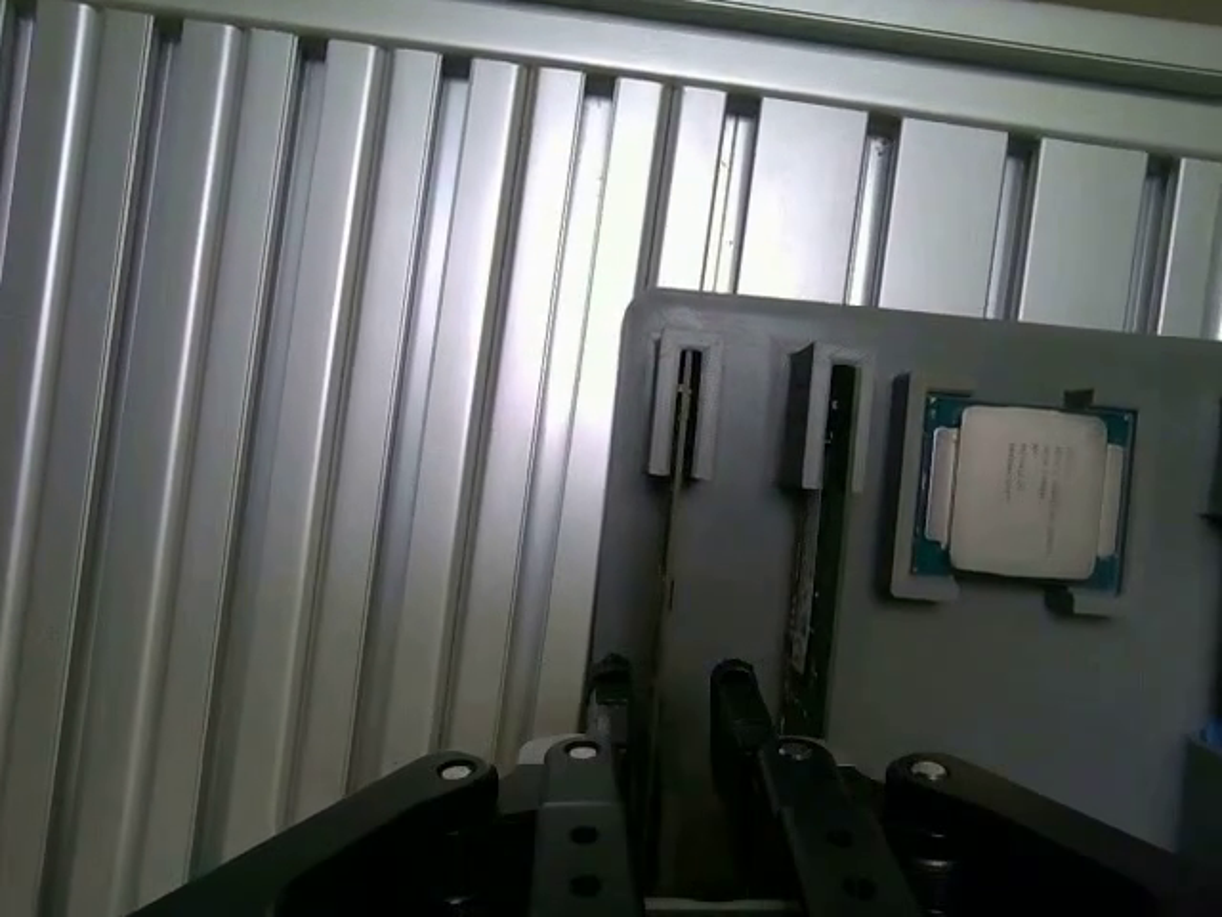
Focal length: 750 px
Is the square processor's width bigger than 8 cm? no
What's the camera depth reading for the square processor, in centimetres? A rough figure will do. It's 19 cm away.
